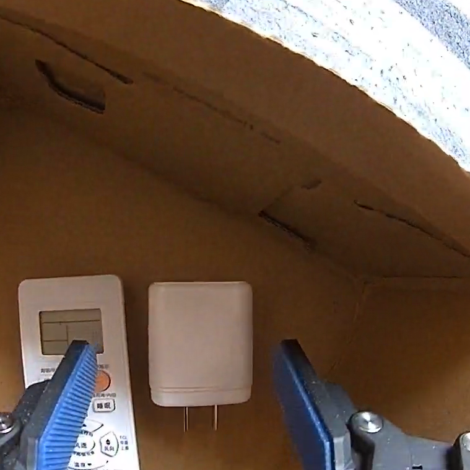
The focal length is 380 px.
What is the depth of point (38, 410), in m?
0.083
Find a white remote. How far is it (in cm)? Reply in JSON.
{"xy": [70, 303], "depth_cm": 15.5}
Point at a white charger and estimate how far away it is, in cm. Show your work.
Position in the image: (199, 342)
Edges: (199, 281), (200, 406)
Size in pixels = √((200 - 199)² + (406 - 281)²) = 125 px
True size ≈ 5.0 cm
Distance = focal length × true size / size in pixels = 380 × 5.0 / 125 = 15.2 cm
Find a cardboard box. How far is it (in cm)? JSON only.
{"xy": [225, 117], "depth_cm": 9.8}
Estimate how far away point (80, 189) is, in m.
0.168
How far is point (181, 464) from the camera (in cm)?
16.7
